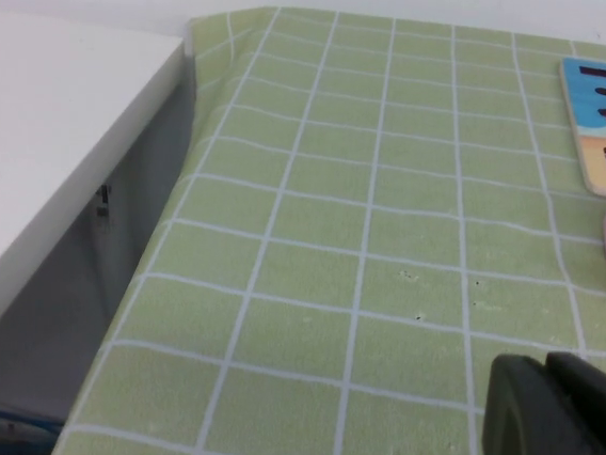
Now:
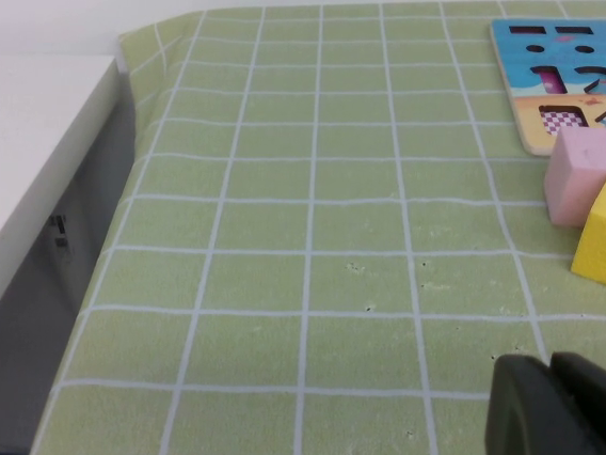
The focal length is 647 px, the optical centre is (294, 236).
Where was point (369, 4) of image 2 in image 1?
[442, 25]
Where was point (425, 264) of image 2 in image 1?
[478, 283]
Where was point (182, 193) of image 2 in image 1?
[244, 179]
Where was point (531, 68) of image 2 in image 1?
[599, 110]
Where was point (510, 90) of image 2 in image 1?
[576, 128]
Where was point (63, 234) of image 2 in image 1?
[105, 204]
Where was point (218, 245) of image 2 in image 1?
[274, 233]
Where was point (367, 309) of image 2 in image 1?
[417, 317]
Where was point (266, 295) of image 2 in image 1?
[318, 288]
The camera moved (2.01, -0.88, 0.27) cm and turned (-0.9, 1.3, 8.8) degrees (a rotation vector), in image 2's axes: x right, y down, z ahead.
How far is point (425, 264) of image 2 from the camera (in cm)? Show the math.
In image 1: (478, 283)
Lens distortion: small
Without the rotation = (478, 283) rotated by (0.9, -1.3, -8.8) degrees = (466, 245)
Disparity in x = 466 − 425 = 41 px
Pixels from centre = 466 − 294 = 172 px
Depth = (focal length × move right − pixels from centre × move ahead) / disparity = (647 × 2.01 − 172 × 0.27) / 41 = (1300.47 − 46.44) / 41 = 1254.03 / 41 = 30.6 cm
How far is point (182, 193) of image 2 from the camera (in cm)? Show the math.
In image 1: (244, 179)
Lens distortion: small
Without the rotation = (244, 179) rotated by (0.9, -1.3, -8.8) degrees = (220, 178)
Disparity in x = 220 − 182 = 38 px
Pixels from centre = 220 − 294 = -74 px
Depth = (focal length × move right − pixels from centre × move ahead) / disparity = (647 × 2.01 − (-74) × 0.27) / 38 = (1300.47 − (-19.98)) / 38 = 1320.45 / 38 = 34.7 cm
